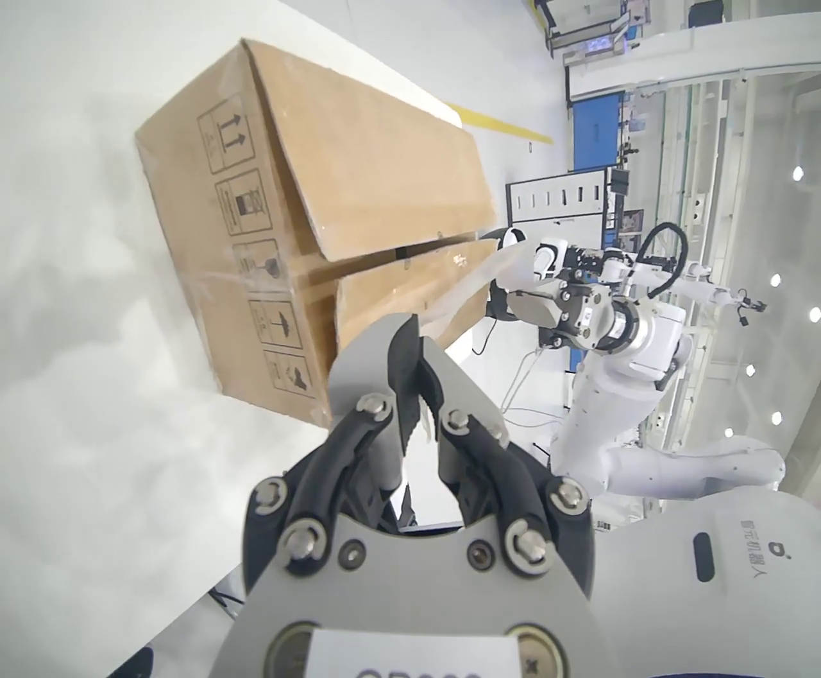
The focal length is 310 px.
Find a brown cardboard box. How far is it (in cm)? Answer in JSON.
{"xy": [292, 177], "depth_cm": 17.3}
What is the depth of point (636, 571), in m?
0.382
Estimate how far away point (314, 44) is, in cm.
35.2
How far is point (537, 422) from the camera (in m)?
4.650
